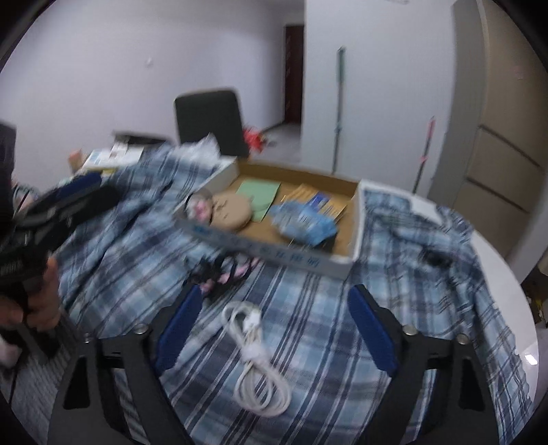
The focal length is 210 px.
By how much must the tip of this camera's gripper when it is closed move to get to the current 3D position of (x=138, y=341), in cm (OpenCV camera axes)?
(-5.0, 0.5, -7.2)

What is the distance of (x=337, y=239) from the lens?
28.3 cm

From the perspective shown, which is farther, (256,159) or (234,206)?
(256,159)

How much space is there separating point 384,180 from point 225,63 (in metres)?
2.233

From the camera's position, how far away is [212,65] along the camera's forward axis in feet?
5.809

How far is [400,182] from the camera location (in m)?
1.203

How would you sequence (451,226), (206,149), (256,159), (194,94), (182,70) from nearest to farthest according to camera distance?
1. (451,226)
2. (206,149)
3. (194,94)
4. (182,70)
5. (256,159)

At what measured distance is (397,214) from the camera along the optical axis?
0.296 meters

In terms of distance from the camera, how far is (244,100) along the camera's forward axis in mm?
2538

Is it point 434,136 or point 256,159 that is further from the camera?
point 256,159

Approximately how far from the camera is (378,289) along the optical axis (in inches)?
8.69

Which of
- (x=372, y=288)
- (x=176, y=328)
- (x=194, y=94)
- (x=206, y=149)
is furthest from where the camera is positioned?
(x=194, y=94)

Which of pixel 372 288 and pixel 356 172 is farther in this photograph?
pixel 356 172

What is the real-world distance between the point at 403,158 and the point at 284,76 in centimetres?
335.2

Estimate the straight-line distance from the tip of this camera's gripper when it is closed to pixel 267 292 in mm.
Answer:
100

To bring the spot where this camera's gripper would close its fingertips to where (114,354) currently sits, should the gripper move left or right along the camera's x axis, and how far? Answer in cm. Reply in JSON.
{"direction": "left", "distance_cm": 5.9}

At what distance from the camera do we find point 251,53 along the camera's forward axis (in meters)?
2.237

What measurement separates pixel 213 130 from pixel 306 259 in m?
1.022

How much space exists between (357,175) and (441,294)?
127.2 cm

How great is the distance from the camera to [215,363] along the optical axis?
15.8 cm

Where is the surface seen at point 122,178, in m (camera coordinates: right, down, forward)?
(-0.290, -0.097, 0.323)

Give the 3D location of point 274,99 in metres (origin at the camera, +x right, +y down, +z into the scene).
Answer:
(0.035, -2.335, 3.287)

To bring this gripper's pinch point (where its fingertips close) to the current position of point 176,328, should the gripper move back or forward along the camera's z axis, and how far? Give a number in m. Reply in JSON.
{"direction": "back", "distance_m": 0.057}

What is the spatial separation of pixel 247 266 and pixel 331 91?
1.278m

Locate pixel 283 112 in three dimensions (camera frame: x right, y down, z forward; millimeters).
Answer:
(218, -2324, 3760)

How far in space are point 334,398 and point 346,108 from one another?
1378 mm

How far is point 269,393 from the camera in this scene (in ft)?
0.448
